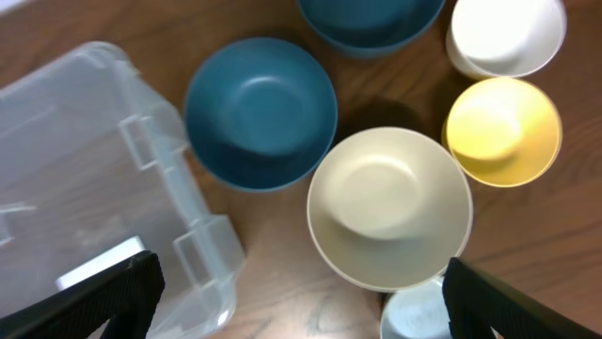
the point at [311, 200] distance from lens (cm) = 33
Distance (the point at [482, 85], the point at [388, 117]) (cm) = 11
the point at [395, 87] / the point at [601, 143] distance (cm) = 25
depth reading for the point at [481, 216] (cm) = 37
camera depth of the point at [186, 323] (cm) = 39
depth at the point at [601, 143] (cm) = 37
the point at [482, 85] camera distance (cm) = 34
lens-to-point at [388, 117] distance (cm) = 38
